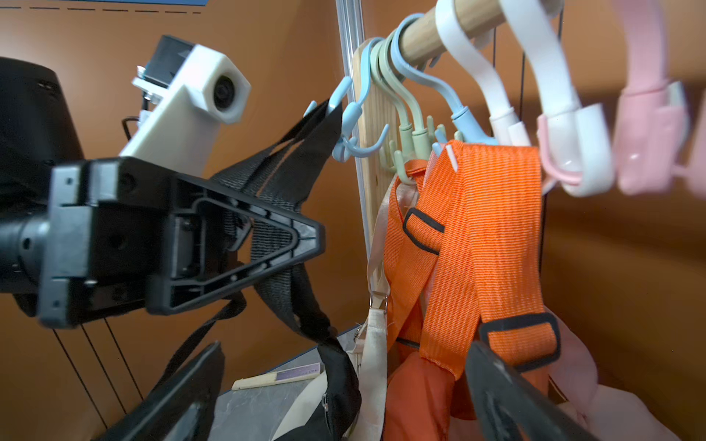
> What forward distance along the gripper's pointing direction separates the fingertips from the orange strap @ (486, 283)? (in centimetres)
5.8
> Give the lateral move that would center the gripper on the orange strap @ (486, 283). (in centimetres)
right by 8.7
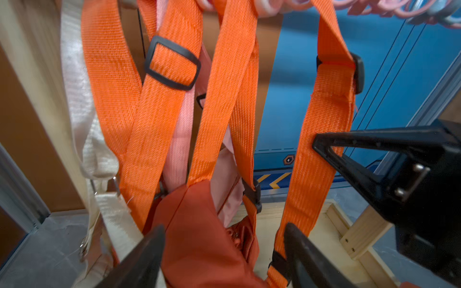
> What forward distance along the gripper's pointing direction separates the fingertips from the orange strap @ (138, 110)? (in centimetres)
7.7
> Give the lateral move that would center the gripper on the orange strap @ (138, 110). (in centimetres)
left by 7.7
